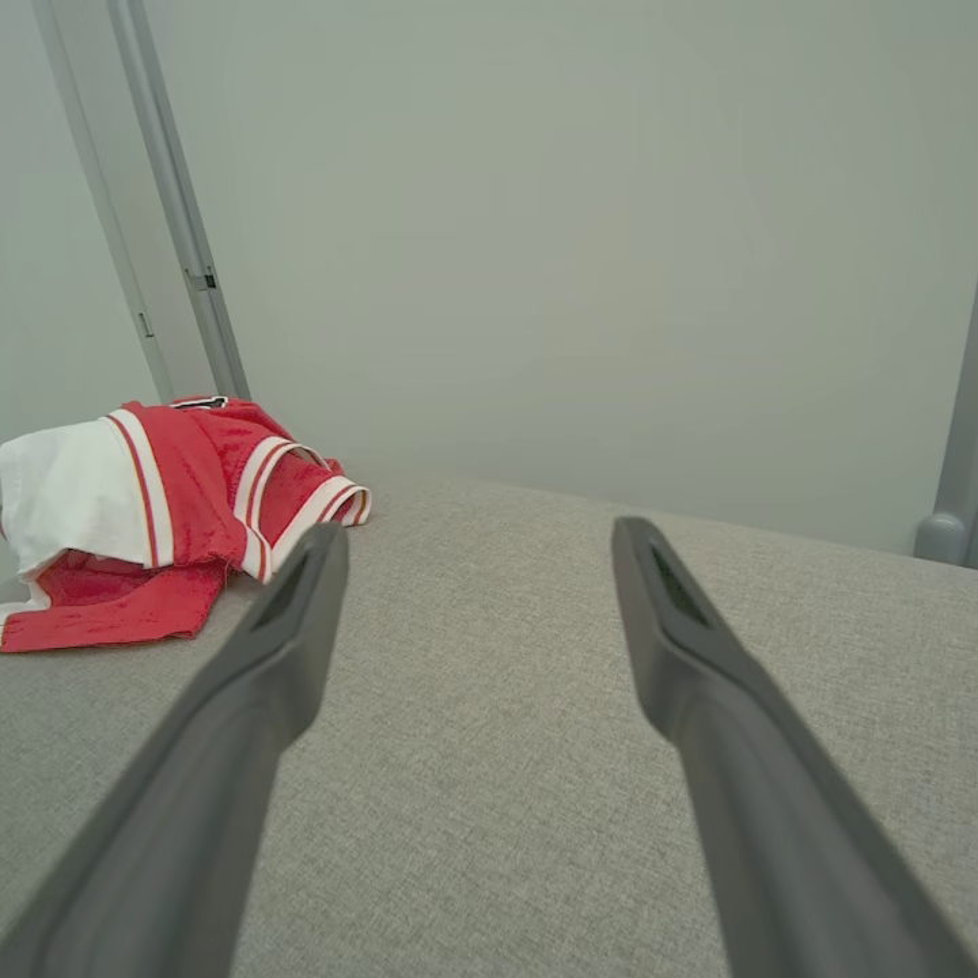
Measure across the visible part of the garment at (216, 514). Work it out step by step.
Real span ~ 23.0 cm
Opposite edges: (2, 533), (371, 501)
Span in pixels = sqrt((371 - 2)**2 + (533 - 501)**2) = 370 px
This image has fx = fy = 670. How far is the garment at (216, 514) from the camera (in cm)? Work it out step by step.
Distance from the camera = focal length * real span / span in pixels = 670 * 23.0 / 370 = 41.6 cm
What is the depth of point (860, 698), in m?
0.268
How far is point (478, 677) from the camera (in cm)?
31.3
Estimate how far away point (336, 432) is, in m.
0.968
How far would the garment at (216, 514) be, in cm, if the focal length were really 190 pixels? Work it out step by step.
Distance from the camera = focal length * real span / span in pixels = 190 * 23.0 / 370 = 11.8 cm
